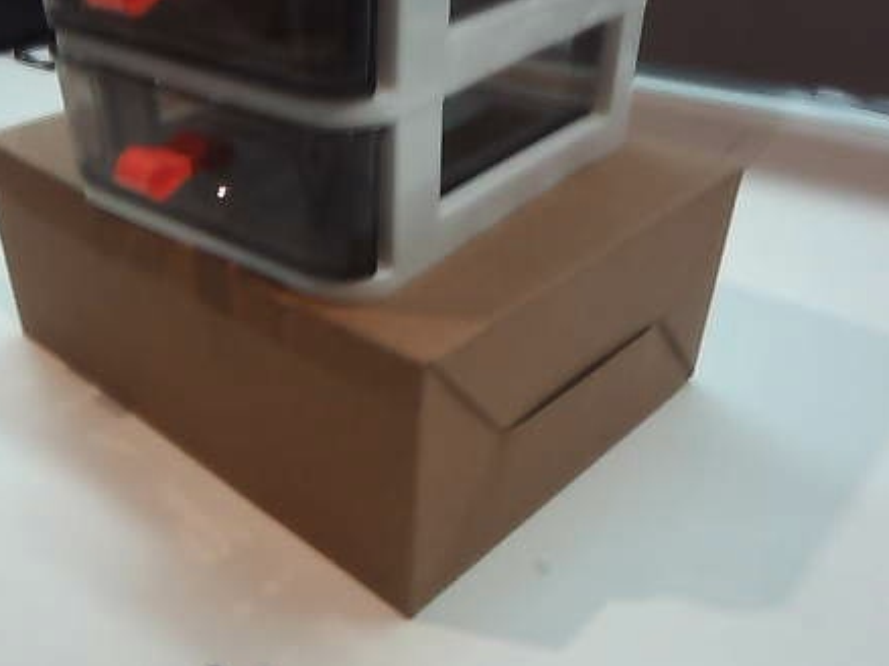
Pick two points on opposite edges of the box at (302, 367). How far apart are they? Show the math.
True span ≈ 25.2 cm
Endpoints: (62, 357), (678, 385)
Apparent span = √((678 - 62)² + (385 - 357)²) = 617 px
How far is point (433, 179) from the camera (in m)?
0.26
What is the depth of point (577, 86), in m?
0.32
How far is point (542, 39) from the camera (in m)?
0.28
